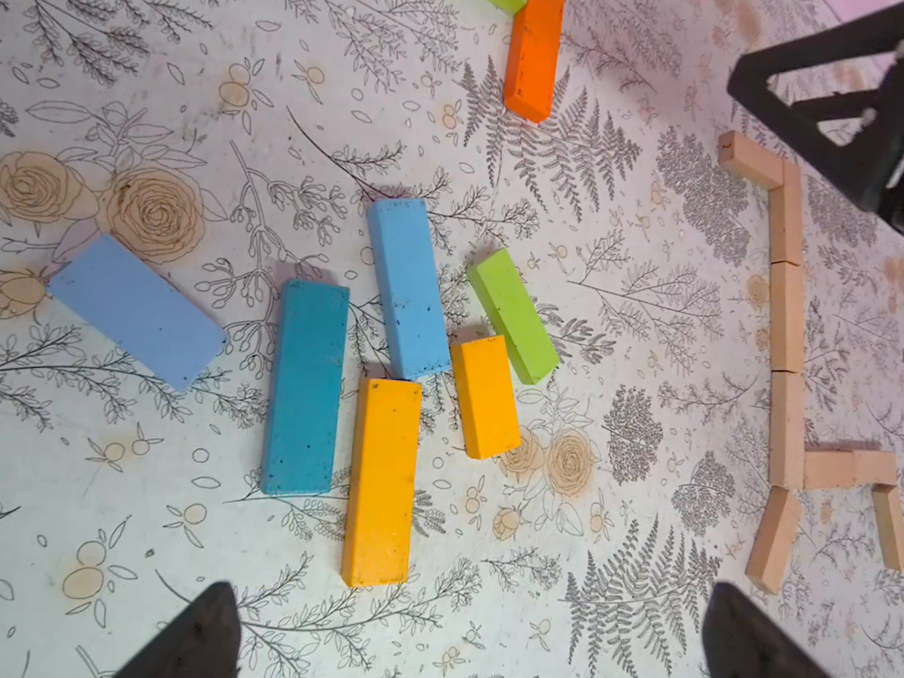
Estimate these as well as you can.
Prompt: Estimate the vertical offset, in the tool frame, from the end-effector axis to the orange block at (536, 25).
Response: In the end effector frame, the vertical misalignment between the approach axis and the orange block at (536, 25) is 8.1 cm up.

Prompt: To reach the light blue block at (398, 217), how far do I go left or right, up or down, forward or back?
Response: The fingertips will meet the light blue block at (398, 217) after a gripper-frame move of 4.0 cm to the left, 0.1 cm up and 19.8 cm forward.

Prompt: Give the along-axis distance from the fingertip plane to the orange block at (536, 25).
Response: The forward distance from the fingertips along the tool axis to the orange block at (536, 25) is 30.6 cm.

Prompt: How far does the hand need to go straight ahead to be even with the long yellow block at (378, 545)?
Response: Along the tool axis, the long yellow block at (378, 545) sits beyond the tool tip by 11.1 cm.

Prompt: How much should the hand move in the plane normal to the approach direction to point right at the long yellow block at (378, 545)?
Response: The sideways and vertical offset from the gripper's axis to the long yellow block at (378, 545) is 4.6 cm to the left and 12.0 cm down.

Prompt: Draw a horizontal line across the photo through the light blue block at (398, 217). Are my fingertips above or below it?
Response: In the photo, the fingertips are below the light blue block at (398, 217).

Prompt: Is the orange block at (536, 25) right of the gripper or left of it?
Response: To line up with the orange block at (536, 25), the gripper must shift right.

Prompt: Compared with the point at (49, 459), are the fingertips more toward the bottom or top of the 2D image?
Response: The fingertips are closer to the bottom edge than the point at (49, 459).

